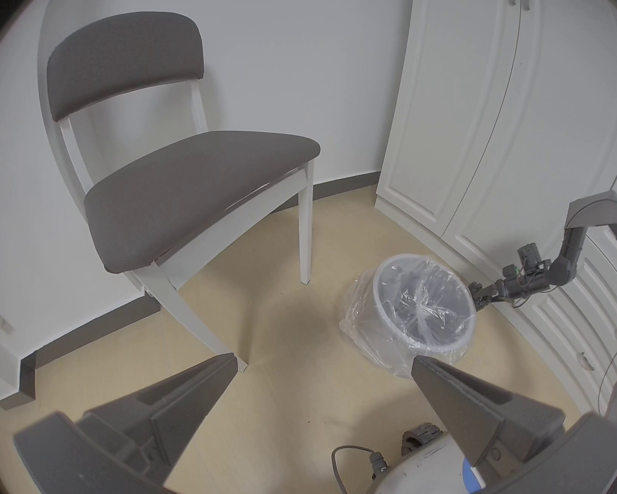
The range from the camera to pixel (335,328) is 0.529m.
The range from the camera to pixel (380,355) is 0.300m.
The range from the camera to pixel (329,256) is 0.744m.
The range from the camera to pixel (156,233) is 0.156m.
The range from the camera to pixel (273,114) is 0.664m.
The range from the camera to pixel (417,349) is 0.260m.
